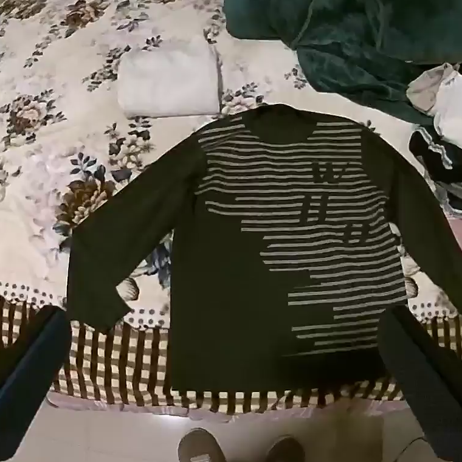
Input: Exceeds 50 centimeters in width: the folded white garment at [169, 84]?
(A) No (B) Yes
Output: (A)
Input: I'm wondering how far the floral bed at [8, 126] is from the dark green blanket at [354, 5].
(A) 32.9 centimeters (B) 131.2 centimeters (C) 52.2 centimeters (D) 82.8 centimeters
Output: (D)
